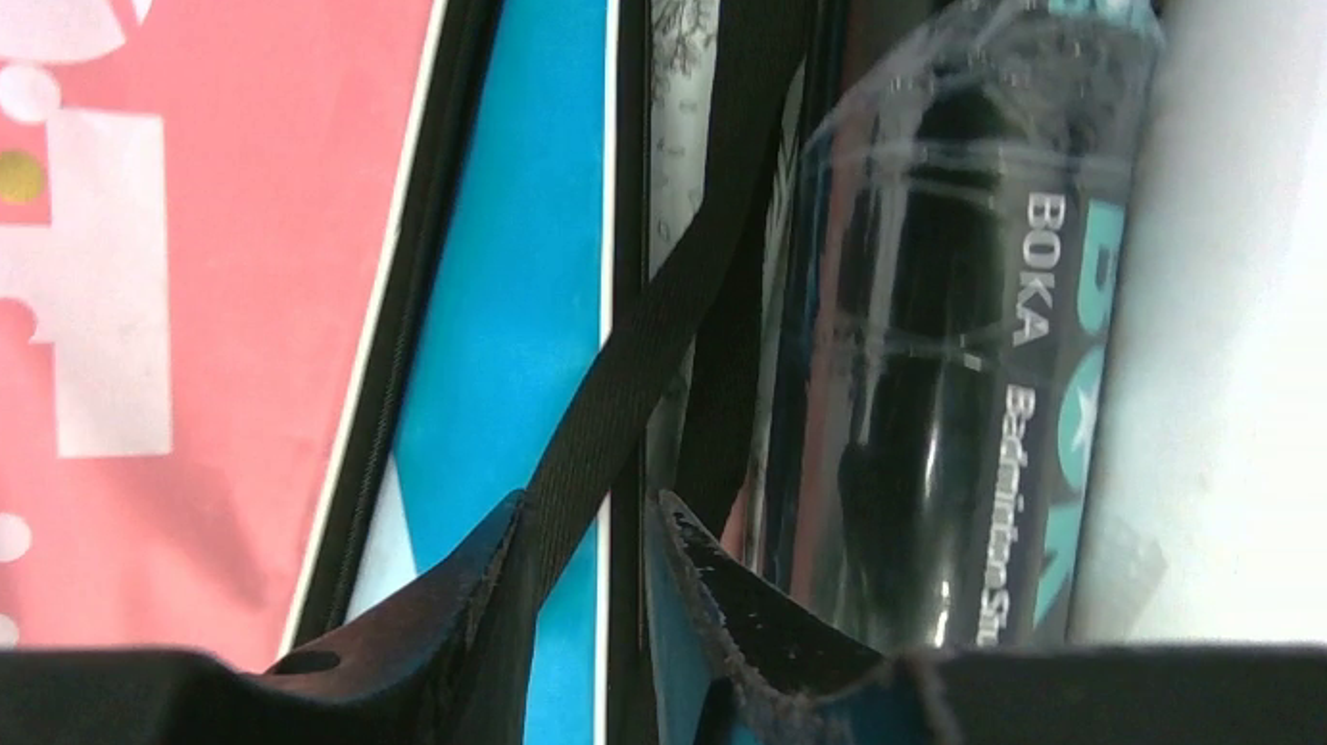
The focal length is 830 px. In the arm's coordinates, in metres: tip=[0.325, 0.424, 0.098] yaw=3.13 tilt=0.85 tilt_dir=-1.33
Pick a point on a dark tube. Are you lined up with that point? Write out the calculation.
Dark tube: at (924, 321)
Where the gripper would land if lowered straight down: (662, 463)
Offset right in the image ≈ 0.059 m
Offset up in the image ≈ 0.033 m
Image right, in the arm's axes = (cos(yaw), sin(yaw)) = (cos(3.13), sin(3.13)) = (-1.000, 0.012)
Image up, in the arm's axes = (-sin(yaw), cos(yaw)) = (-0.012, -1.000)
Move = offset right · image right + offset up · image up = 0.059 · (-1.000, 0.012) + 0.033 · (-0.012, -1.000) = (-0.059, -0.032) m
Target = tip + move = (0.325, 0.424) + (-0.059, -0.032) = (0.266, 0.392) m
Distance to move = √((-0.059)² + (-0.032)²) = 0.067 m
Lined up (within 0.02 m)? 0.067 ≥ 0.02, so no
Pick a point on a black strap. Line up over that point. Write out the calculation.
Black strap: at (675, 302)
Where the gripper would land if lowered straight down: (662, 463)
Offset right in the image ≈ 0.005 m
Offset up in the image ≈ 0.039 m
Image right, in the arm's axes = (cos(yaw), sin(yaw)) = (cos(3.13), sin(3.13)) = (-1.000, 0.012)
Image up, in the arm's axes = (-sin(yaw), cos(yaw)) = (-0.012, -1.000)
Move = offset right · image right + offset up · image up = 0.005 · (-1.000, 0.012) + 0.039 · (-0.012, -1.000) = (-0.005, -0.039) m
Target = tip + move = (0.325, 0.424) + (-0.005, -0.039) = (0.320, 0.385) m
Distance to move = √((-0.005)² + (-0.039)²) = 0.039 m
Lined up before moving (within 0.02 m)? 0.039 ≥ 0.02, so no
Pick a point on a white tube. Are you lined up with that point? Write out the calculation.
White tube: at (1270, 321)
Where the gripper would land if lowered straight down: (662, 463)
Offset right in the image ≈ 0.116 m
Offset up in the image ≈ 0.032 m
Image right, in the arm's axes = (cos(yaw), sin(yaw)) = (cos(3.13), sin(3.13)) = (-1.000, 0.012)
Image up, in the arm's axes = (-sin(yaw), cos(yaw)) = (-0.012, -1.000)
Move = offset right · image right + offset up · image up = 0.116 · (-1.000, 0.012) + 0.032 · (-0.012, -1.000) = (-0.116, -0.031) m
Target = tip + move = (0.325, 0.424) + (-0.116, -0.031) = (0.209, 0.393) m
Distance to move = √((-0.116)² + (-0.031)²) = 0.120 m
Lined up (within 0.02 m)? 0.120 ≥ 0.02, so no
